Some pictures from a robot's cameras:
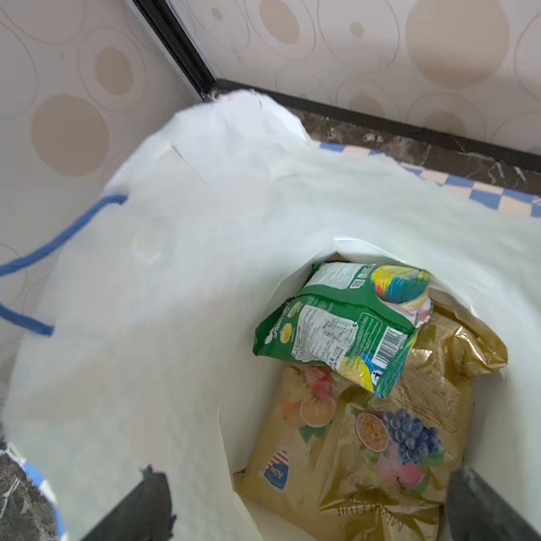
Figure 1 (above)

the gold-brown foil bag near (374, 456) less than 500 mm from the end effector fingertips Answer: Yes
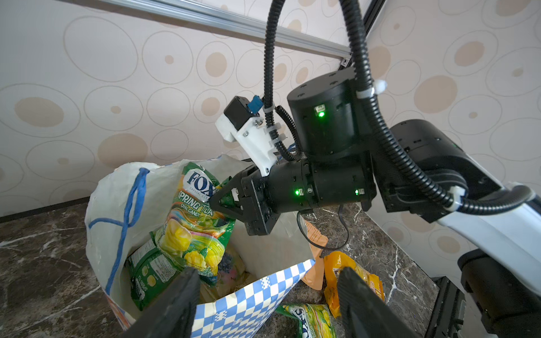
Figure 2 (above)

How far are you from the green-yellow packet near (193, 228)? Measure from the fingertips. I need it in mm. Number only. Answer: 193
